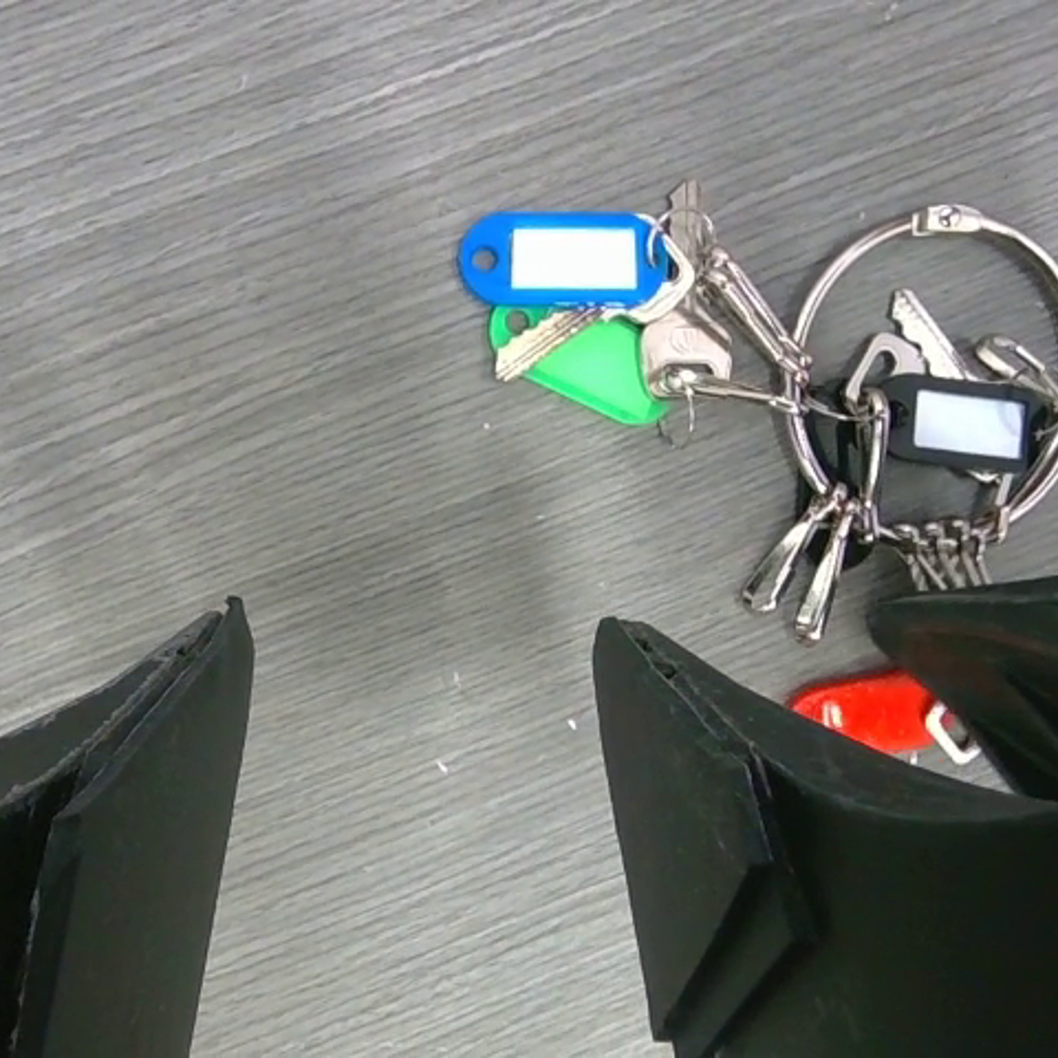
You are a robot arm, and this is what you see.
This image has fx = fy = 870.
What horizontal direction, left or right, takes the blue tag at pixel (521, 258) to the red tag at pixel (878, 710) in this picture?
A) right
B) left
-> A
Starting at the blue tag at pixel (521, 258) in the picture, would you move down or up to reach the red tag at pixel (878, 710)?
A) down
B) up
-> A
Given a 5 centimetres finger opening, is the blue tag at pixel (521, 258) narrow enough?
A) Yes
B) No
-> A
